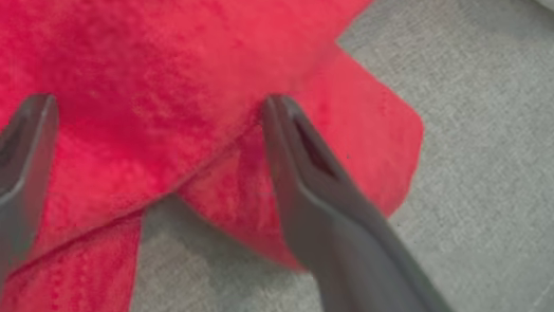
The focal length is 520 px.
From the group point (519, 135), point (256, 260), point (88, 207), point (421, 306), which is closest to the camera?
point (421, 306)

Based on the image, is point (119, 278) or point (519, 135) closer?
point (119, 278)

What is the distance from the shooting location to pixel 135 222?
0.116 m

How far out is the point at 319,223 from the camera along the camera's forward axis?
0.288 ft

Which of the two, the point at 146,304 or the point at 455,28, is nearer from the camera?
the point at 146,304

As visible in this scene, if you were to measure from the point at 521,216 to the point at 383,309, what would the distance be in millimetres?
131

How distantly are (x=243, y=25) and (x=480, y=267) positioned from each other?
0.106 metres

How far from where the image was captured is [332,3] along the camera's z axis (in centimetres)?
12.8

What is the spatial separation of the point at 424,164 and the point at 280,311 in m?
0.068

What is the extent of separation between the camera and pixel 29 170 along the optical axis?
0.264 feet

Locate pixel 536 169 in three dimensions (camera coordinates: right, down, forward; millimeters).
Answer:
(86, 3, 201)

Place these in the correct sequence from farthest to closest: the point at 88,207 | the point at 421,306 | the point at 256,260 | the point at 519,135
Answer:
the point at 519,135 > the point at 256,260 > the point at 88,207 > the point at 421,306

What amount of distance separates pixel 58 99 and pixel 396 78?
0.371 ft

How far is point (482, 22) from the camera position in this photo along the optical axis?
21.2 cm

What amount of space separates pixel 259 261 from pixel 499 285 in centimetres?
8.0

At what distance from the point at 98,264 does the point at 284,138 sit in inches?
1.88

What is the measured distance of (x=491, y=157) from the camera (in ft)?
0.624

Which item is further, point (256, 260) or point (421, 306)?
point (256, 260)

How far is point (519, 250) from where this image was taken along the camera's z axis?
0.608 feet

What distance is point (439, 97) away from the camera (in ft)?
0.610

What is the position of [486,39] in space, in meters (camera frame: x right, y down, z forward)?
(0.076, -0.044, 0.210)

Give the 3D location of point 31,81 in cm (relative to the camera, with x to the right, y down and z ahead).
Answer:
(-5.1, -1.5, 10.0)

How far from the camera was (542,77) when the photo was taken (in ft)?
0.722
